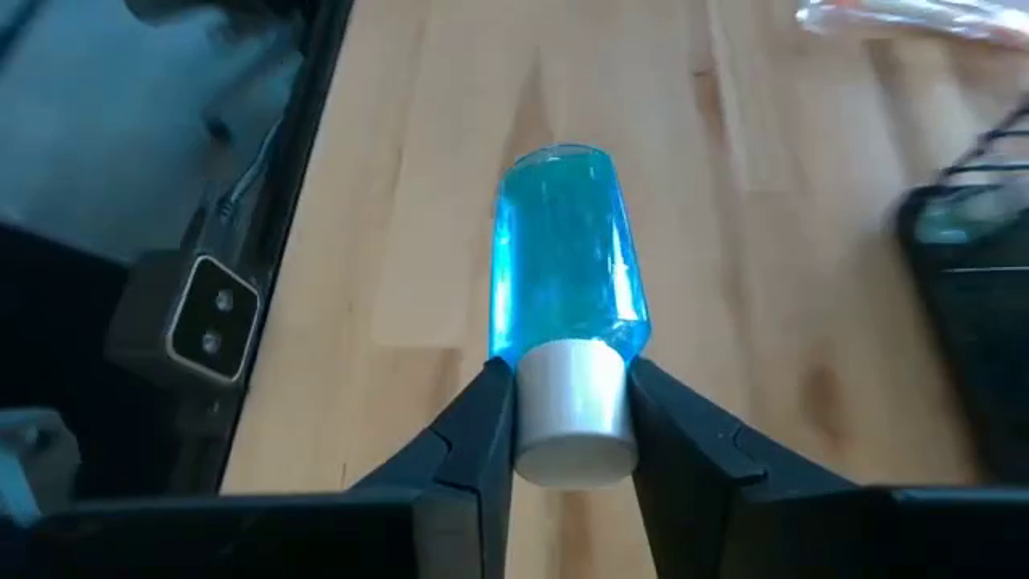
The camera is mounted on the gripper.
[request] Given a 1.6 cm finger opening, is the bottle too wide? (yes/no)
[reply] Yes.
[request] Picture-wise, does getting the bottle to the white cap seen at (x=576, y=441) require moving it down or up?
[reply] Down.
